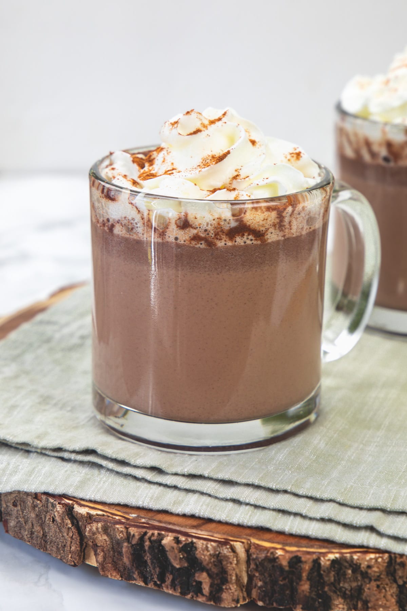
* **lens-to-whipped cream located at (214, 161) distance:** 394 millimeters
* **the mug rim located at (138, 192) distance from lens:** 384 millimeters
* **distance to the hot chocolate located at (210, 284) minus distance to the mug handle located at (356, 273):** -101 millimeters
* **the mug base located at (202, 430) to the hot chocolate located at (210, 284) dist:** 53 millimeters
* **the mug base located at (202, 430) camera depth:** 405 millimeters
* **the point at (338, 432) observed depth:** 427 millimeters
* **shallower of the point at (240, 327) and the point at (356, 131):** the point at (240, 327)
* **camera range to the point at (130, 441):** 417 millimeters
